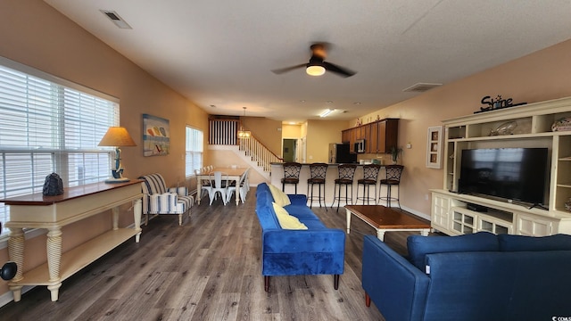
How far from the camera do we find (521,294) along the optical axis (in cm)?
151

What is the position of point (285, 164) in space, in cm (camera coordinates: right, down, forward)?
(-1, 10, 589)

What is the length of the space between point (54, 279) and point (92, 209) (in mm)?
660

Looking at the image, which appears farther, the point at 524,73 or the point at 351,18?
the point at 524,73

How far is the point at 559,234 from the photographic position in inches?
68.7

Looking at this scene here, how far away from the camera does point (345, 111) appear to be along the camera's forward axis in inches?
297

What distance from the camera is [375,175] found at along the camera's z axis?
19.6 feet

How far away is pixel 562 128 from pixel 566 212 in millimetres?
935

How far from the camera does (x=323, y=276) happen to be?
2.66 m

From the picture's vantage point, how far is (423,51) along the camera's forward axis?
3.12 meters

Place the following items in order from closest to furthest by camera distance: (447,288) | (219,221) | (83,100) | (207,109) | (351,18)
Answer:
(447,288) < (351,18) < (83,100) < (219,221) < (207,109)

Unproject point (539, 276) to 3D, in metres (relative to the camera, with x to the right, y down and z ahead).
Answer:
(1.68, 0.77, 1.50)

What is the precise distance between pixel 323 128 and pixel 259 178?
138 inches

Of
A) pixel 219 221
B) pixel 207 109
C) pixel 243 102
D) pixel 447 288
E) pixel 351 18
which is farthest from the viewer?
pixel 207 109

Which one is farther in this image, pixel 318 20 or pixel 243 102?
pixel 243 102

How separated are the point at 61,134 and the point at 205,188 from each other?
361cm

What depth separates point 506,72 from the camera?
3.47 m

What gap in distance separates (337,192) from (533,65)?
170 inches

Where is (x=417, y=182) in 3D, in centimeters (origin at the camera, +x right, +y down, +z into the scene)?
(316, 52, 542)

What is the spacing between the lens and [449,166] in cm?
418

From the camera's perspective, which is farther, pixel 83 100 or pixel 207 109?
pixel 207 109

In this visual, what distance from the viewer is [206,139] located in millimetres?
8906

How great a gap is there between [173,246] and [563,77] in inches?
221
